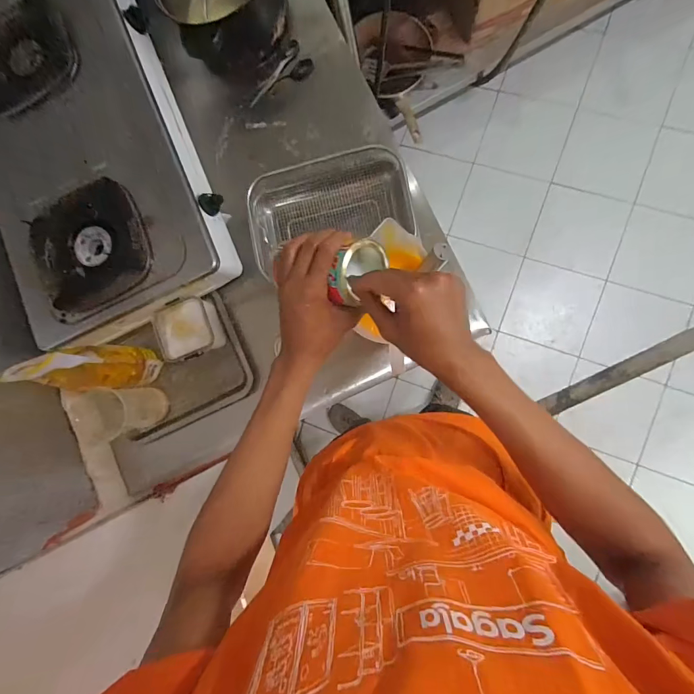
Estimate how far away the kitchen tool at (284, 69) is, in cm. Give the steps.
Edge pixels: (297, 42), (249, 107)
Actual span parallel to the image plane ~ 16.6 cm
Span in pixels = sqrt((297 - 249)**2 + (107 - 42)**2) = 81 px
Focal length ~ 370 px
Distance from the camera = focal length * actual span / span in pixels = 370 * 16.6 / 81 = 75.8 cm
